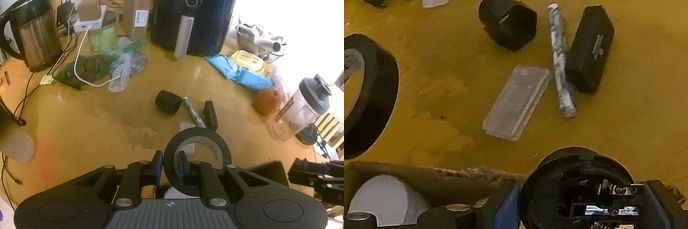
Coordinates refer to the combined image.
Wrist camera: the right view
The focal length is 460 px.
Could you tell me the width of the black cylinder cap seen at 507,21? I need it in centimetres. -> 4.2 centimetres
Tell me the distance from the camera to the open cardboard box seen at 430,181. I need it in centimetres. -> 27.2 centimetres
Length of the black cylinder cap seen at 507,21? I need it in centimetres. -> 5.9 centimetres
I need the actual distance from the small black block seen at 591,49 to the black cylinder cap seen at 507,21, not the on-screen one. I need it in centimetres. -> 8.6 centimetres
